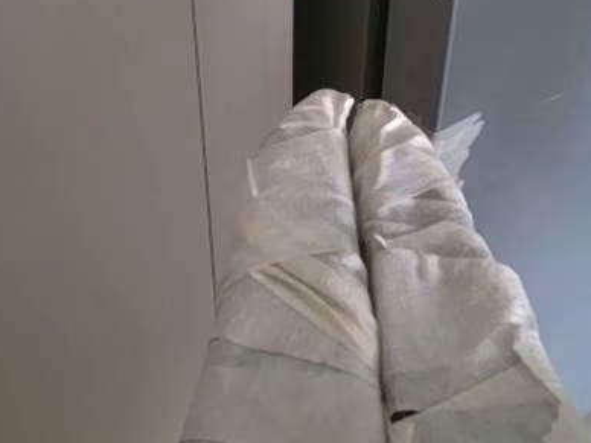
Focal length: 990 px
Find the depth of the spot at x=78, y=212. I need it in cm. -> 54.7 centimeters
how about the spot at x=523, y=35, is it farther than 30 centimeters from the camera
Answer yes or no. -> yes
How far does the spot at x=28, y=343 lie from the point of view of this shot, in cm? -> 58.5 centimeters
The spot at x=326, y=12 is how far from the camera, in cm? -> 59.7 centimeters
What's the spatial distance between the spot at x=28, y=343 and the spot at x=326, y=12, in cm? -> 26.5 centimeters
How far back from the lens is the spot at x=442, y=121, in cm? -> 57.0 centimeters
